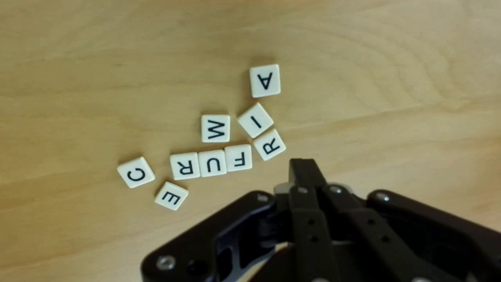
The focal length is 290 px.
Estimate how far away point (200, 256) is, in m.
0.089
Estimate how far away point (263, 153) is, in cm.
20.5
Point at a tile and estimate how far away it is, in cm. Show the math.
Location: (134, 170)
Edge pixels: (122, 178), (150, 167)
Apparent size = sqrt((150 - 122)^2 + (178 - 167)^2) = 30 px
Real size ≈ 2.0 cm
Depth = focal length * real size / apparent size = 290 * 2.0 / 30 = 19.3 cm
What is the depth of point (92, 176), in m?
0.194
